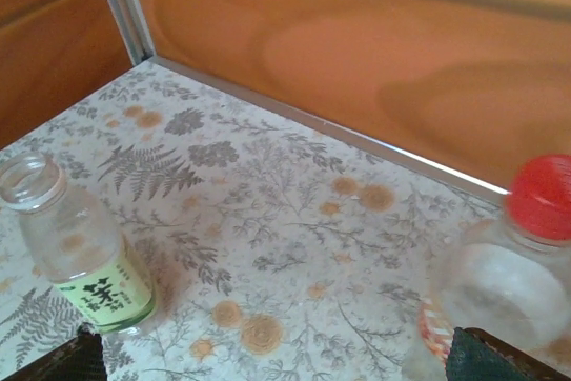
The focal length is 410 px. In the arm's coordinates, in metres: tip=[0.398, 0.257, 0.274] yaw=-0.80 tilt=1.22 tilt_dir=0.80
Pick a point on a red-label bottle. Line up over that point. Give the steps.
Red-label bottle: pixel (504, 296)
Spot straight below the gripper: below the picture
Gap right in the picture ≈ 0.094 m
Gap up in the picture ≈ 0.052 m
Picture right, in the arm's axes = (cos(yaw), sin(yaw)) = (cos(-0.80), sin(-0.80)) = (0.697, -0.717)
Picture up, in the arm's axes = (-sin(yaw), cos(yaw)) = (0.717, 0.697)
Move = gap right × picture right + gap up × picture up = 0.094 × (0.697, -0.717) + 0.052 × (0.717, 0.697) = (0.103, -0.031) m
Target = tip + move = (0.398, 0.257) + (0.103, -0.031) = (0.501, 0.226) m
Distance to move = √(0.103² + (-0.031)²) = 0.108 m
Lined up before moving (within 0.02 m)? 0.108 ≥ 0.02, so no
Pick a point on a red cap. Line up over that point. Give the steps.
Red cap: pixel (556, 196)
Spot straight below the gripper: below the picture
Gap right in the picture ≈ 0.100 m
Gap up in the picture ≈ 0.061 m
Picture right, in the arm's axes = (cos(yaw), sin(yaw)) = (cos(-0.80), sin(-0.80)) = (0.697, -0.717)
Picture up, in the arm's axes = (-sin(yaw), cos(yaw)) = (0.717, 0.697)
Move = gap right × picture right + gap up × picture up = 0.100 × (0.697, -0.717) + 0.061 × (0.717, 0.697) = (0.113, -0.029) m
Target = tip + move = (0.398, 0.257) + (0.113, -0.029) = (0.511, 0.228) m
Distance to move = √(0.113² + (-0.029)²) = 0.117 m
Lined up before moving (within 0.02 m)? 0.117 ≥ 0.02, so no
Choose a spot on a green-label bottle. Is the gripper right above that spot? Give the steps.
Green-label bottle: pixel (78, 248)
Spot straight below the gripper: below the picture
Gap right in the picture ≈ -0.148 m
Gap up in the picture ≈ 0.137 m
Picture right, in the arm's axes = (cos(yaw), sin(yaw)) = (cos(-0.80), sin(-0.80)) = (0.697, -0.717)
Picture up, in the arm's axes = (-sin(yaw), cos(yaw)) = (0.717, 0.697)
Move = gap right × picture right + gap up × picture up = -0.148 × (0.697, -0.717) + 0.137 × (0.717, 0.697) = (-0.005, 0.202) m
Target = tip + move = (0.398, 0.257) + (-0.005, 0.202) = (0.393, 0.459) m
Distance to move = √((-0.005)² + 0.202²) = 0.202 m
Lined up (within 0.02 m)? 0.202 ≥ 0.02, so no
